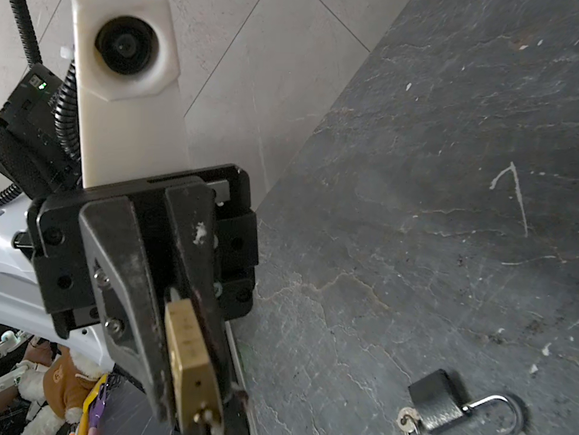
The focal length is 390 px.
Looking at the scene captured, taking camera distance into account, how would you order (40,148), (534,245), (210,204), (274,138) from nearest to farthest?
(210,204) < (40,148) < (534,245) < (274,138)

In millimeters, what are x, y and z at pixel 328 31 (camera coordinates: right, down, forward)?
(60, -300, 703)

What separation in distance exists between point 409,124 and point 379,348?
0.251 metres

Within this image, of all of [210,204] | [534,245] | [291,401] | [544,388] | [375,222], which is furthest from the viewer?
[375,222]

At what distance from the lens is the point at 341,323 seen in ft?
1.343

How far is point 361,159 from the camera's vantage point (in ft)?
1.719

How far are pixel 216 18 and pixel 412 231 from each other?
1.507 feet

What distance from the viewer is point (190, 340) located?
0.315ft

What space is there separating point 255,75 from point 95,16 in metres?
0.595

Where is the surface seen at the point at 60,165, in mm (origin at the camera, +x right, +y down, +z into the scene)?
(-134, -29, 210)

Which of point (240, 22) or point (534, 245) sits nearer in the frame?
point (534, 245)

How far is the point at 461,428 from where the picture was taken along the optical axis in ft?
0.940

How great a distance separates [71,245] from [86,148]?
1.52 inches

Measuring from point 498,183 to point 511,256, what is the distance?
0.217ft

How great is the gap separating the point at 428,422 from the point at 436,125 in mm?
281

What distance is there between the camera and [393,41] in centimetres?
61.5

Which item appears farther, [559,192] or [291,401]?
[291,401]

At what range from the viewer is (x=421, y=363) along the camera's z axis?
329 mm

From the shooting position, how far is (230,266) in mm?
201

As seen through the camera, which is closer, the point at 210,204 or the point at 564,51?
the point at 210,204

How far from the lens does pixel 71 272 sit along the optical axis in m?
0.152

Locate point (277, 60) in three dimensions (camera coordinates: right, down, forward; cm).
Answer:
(-2.7, -25.6, 69.2)

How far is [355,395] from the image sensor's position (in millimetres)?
356
